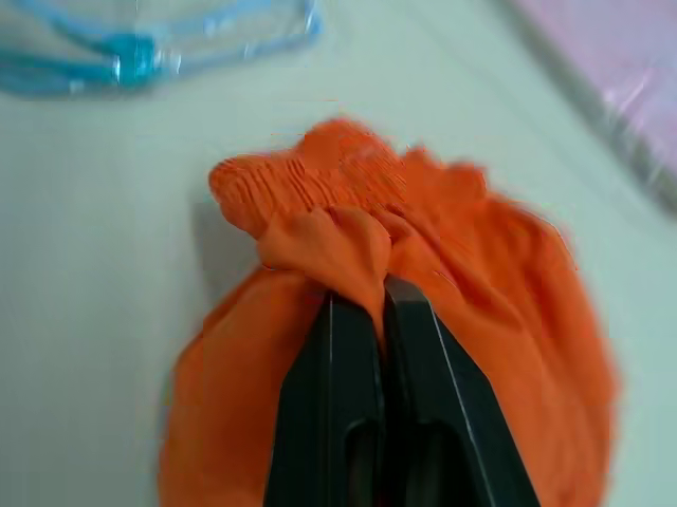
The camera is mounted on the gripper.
Report the depth value at pixel (385, 284). Reply in plain English. -> It's roughly 81 mm from the lens.
Report the depth value at pixel (413, 367). Reply in plain English. -> It's roughly 63 mm from the lens.
Report the depth value at pixel (157, 282). Reply in plain English. -> It's roughly 146 mm from the lens.
Report the depth value at pixel (99, 78). Reply in plain English. -> It's roughly 167 mm from the lens.
Report the depth value at pixel (300, 186). Reply in plain English. -> It's roughly 123 mm from the lens.
